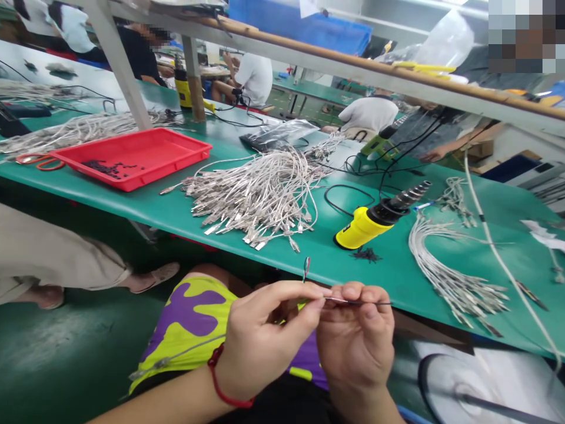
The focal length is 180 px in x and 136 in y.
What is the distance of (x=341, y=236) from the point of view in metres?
0.50

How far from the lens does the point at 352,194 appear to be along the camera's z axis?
782 millimetres

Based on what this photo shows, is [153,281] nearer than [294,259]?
No

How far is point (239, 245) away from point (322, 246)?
0.750ft

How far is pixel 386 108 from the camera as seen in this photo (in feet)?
5.12

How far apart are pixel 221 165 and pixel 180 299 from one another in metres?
0.59

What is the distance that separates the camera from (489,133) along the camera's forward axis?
118.41 inches

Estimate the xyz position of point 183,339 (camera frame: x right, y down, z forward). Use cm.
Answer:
(-20.5, 34.7, 37.6)

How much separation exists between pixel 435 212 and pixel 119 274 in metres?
1.35

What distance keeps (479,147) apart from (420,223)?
13.620 ft

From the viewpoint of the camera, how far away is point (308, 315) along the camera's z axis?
0.17m

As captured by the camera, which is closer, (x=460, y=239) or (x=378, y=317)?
(x=378, y=317)

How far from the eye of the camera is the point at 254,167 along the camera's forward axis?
22.40 inches

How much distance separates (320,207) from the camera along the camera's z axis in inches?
25.23

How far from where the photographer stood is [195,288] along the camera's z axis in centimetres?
50.7

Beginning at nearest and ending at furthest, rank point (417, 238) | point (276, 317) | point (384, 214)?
1. point (276, 317)
2. point (384, 214)
3. point (417, 238)

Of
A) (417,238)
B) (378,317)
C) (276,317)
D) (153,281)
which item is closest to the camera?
(378,317)

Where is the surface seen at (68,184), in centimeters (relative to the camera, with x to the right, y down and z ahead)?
(-59.5, -10.2, 49.8)

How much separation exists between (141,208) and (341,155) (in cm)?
96.3

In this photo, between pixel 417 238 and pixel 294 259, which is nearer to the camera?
pixel 294 259

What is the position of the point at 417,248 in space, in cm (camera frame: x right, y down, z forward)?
(42.1, 15.2, 59.3)

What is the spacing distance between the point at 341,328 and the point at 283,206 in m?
0.39

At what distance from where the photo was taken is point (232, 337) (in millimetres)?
162
